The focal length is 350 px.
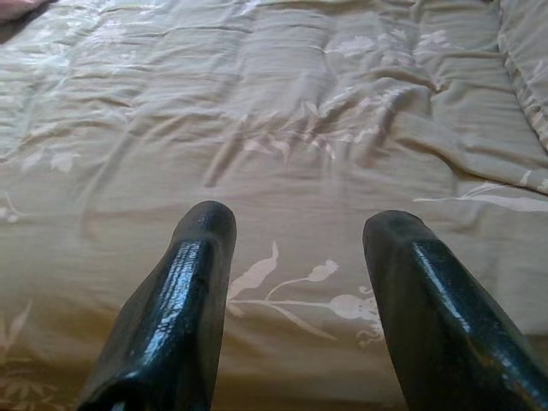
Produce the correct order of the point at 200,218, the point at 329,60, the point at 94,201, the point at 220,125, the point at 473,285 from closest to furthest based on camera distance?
the point at 473,285, the point at 200,218, the point at 94,201, the point at 220,125, the point at 329,60

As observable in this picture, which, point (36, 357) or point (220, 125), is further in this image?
point (220, 125)

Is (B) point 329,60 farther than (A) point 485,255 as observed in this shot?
Yes

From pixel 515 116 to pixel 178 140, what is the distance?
17.00 inches

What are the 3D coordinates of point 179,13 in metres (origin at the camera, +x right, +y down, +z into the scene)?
(-0.183, -0.366, 0.647)

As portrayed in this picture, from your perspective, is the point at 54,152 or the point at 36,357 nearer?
the point at 36,357

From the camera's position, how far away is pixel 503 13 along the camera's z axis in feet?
1.75

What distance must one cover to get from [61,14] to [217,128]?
1.573ft

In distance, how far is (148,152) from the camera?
0.43 meters

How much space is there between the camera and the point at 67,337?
0.33 metres

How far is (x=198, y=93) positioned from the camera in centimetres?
49.9

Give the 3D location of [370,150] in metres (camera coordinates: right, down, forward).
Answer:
(0.114, -0.068, 0.417)

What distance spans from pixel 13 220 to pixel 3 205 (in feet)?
0.10

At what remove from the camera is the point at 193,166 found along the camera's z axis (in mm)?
417

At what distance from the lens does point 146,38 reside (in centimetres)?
59.9

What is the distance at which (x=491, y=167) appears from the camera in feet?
1.27

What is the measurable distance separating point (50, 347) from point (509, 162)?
0.52 m

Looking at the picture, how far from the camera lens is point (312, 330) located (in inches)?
12.04

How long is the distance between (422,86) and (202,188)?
344mm

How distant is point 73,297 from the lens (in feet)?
1.10

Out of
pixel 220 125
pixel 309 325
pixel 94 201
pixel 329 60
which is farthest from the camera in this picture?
pixel 329 60

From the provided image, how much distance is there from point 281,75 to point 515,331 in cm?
51.1

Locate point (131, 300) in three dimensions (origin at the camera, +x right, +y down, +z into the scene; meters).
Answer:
(-0.028, 0.018, 0.067)
